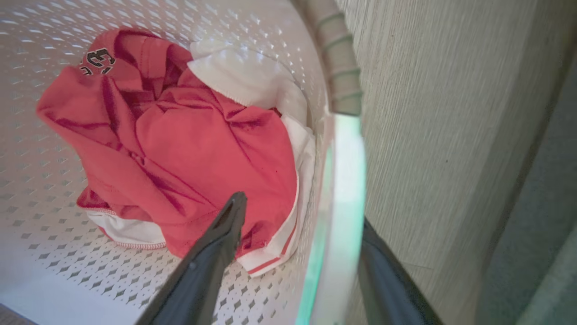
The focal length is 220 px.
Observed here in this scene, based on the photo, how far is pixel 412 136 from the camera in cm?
22.2

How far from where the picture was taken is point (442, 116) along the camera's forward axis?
21.9 centimetres

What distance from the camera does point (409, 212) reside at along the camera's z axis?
0.766ft

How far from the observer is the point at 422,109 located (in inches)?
8.71

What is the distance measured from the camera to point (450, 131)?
22.0 centimetres

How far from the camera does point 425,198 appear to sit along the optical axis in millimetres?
229

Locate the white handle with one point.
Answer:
(342, 189)
